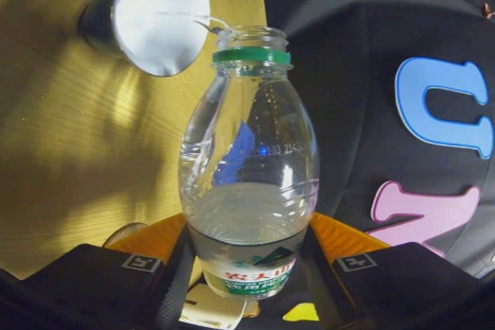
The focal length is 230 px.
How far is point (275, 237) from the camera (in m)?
0.097
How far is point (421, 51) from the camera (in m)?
0.464
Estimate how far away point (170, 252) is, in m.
0.094
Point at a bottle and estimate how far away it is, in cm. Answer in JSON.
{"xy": [248, 174], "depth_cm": 9.1}
